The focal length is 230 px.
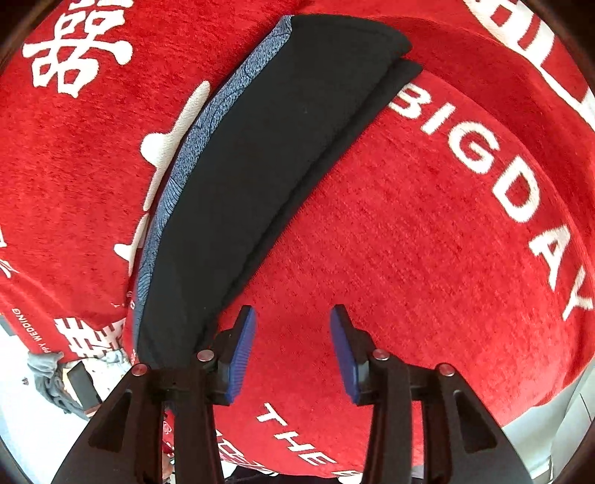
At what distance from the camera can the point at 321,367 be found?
157 mm

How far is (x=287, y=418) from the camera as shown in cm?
17.9

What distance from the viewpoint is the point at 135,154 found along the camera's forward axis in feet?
0.714

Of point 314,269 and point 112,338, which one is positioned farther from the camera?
point 112,338

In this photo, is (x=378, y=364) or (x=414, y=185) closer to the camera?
(x=378, y=364)

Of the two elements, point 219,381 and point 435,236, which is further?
point 435,236

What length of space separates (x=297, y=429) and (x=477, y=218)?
0.228 m

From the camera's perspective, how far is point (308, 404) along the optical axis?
16.5cm

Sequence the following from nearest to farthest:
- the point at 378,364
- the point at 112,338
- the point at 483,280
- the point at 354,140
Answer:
1. the point at 378,364
2. the point at 483,280
3. the point at 354,140
4. the point at 112,338

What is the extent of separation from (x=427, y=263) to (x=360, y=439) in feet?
0.502

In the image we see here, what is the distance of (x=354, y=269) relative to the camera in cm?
14.0

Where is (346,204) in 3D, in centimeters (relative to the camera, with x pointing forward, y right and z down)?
(14.1, 3.5, -3.0)

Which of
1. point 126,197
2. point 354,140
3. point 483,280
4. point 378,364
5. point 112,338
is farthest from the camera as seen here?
point 112,338

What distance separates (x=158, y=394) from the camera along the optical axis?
6.2 cm

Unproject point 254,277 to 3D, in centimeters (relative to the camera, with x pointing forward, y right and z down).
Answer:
(18.4, -3.0, 2.0)

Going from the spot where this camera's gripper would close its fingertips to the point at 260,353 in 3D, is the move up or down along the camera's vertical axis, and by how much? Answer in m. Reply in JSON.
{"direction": "down", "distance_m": 0.054}

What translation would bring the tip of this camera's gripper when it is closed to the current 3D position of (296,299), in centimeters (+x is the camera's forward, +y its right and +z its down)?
(3.6, 0.2, -0.2)

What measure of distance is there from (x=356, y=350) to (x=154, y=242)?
274 mm

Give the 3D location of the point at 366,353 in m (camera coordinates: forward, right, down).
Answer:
(0.076, 0.028, 0.037)

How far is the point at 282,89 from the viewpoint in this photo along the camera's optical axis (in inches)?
5.90

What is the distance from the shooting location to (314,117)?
139 millimetres

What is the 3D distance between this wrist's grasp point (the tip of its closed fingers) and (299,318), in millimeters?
38

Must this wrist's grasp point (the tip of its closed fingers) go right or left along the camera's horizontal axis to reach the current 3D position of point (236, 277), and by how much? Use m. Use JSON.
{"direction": "left", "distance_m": 0.048}

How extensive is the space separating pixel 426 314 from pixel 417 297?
0.012 meters

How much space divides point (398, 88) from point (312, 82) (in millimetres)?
64

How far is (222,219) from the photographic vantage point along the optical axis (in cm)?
18.8

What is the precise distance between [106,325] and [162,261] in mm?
523
